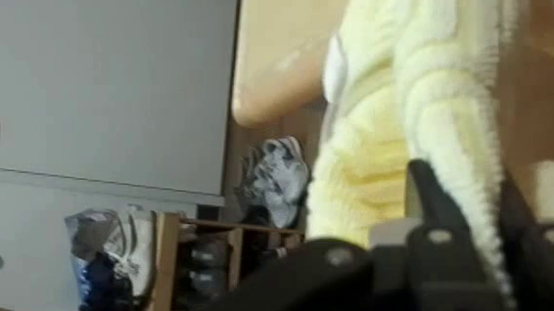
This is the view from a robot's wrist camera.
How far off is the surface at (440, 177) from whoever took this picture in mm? Somewhere near 149 mm.
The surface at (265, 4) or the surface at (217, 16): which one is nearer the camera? The surface at (265, 4), by the look of it.
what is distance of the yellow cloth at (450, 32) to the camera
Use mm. Estimated at 161 mm.
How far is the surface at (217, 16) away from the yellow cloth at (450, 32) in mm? Roughly 2818 mm.
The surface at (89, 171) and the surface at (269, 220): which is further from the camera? The surface at (89, 171) is further.
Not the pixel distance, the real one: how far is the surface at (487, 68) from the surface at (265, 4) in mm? My estimate is 409 mm.
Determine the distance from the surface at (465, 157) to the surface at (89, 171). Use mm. My estimate is 2514 mm.
